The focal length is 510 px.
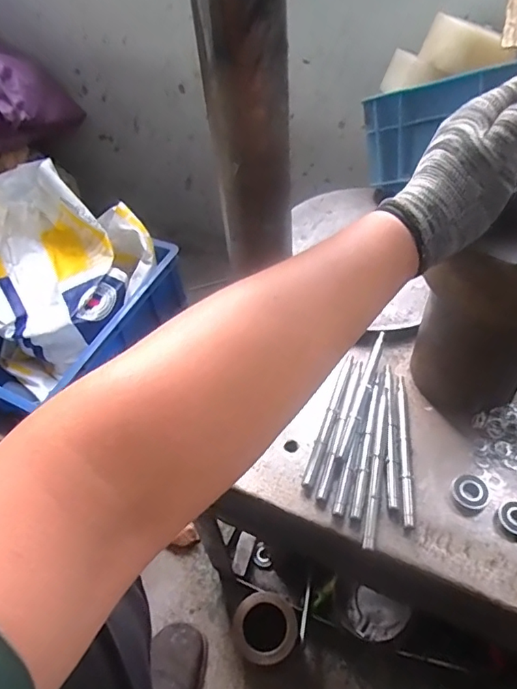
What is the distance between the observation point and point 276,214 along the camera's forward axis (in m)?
0.471

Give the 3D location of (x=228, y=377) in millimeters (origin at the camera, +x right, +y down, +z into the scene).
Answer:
(-14, 16, 248)

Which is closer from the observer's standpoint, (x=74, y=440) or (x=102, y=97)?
(x=74, y=440)

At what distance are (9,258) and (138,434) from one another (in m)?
0.847

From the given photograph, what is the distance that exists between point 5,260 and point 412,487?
80.2cm

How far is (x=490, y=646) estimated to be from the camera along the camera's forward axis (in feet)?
2.416

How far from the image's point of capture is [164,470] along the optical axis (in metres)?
0.229

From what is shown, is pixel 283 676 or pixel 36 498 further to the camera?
pixel 283 676

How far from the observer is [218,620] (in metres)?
0.824

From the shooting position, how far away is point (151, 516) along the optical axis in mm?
233

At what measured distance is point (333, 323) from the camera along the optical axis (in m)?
0.299

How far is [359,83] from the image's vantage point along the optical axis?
3.050 feet

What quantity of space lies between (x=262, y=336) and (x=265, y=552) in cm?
70.4

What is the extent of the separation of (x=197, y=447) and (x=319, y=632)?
0.706m

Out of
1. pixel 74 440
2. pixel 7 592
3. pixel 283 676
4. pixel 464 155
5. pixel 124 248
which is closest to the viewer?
pixel 7 592

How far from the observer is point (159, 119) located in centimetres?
118.8

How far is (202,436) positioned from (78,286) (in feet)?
2.489

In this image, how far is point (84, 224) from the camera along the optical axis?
0.959 metres

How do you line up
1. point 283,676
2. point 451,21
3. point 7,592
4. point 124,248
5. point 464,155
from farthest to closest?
point 124,248, point 283,676, point 451,21, point 464,155, point 7,592

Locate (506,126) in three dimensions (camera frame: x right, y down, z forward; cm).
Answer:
(15.3, -13.5, 31.7)

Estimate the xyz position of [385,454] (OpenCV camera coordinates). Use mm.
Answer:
(124, 107, 501)

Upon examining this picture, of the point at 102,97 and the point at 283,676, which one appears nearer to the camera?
the point at 283,676

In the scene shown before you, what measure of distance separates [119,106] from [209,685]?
114.8 cm
